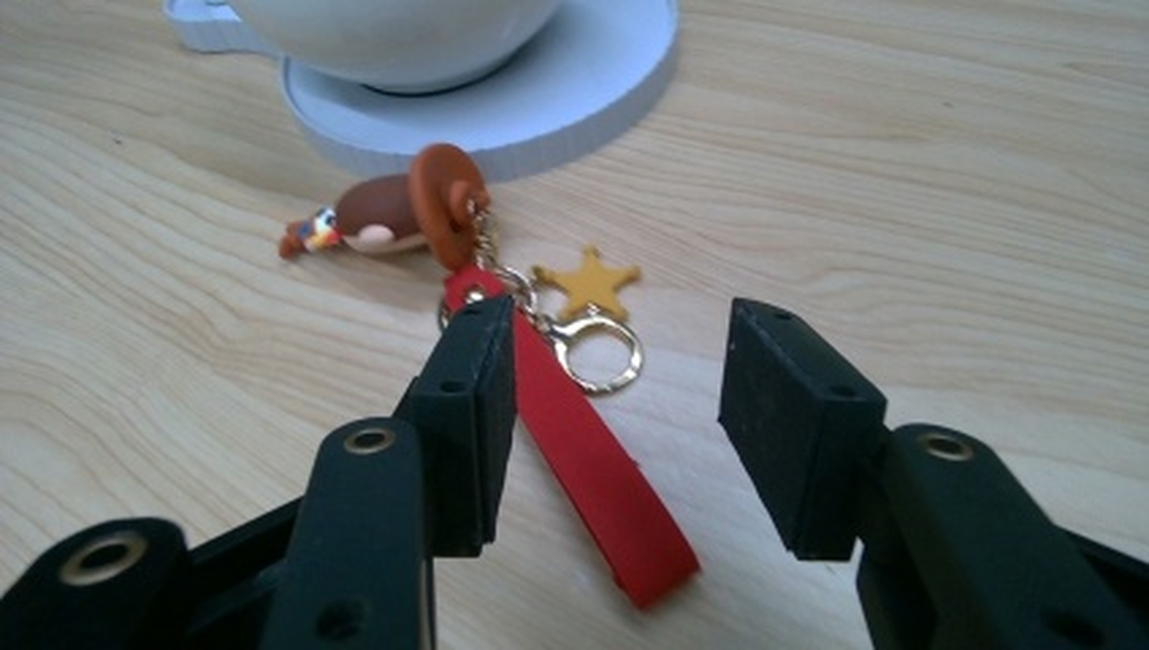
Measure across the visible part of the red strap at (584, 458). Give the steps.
Physical size ≈ 1.5 cm
Opposite edges: (559, 475), (613, 439)
Size in pixels = √((613 − 559)² + (475 − 439)²) = 65 px
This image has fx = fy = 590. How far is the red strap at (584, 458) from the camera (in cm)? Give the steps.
Distance = focal length × physical size ÷ size in pixels = 590 × 1.5 ÷ 65 = 13.6 cm
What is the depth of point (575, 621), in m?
0.130
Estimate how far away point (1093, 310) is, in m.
0.161
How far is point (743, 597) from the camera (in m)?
0.129
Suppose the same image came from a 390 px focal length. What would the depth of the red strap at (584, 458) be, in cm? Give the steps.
Distance = focal length × physical size ÷ size in pixels = 390 × 1.5 ÷ 65 = 9.0 cm
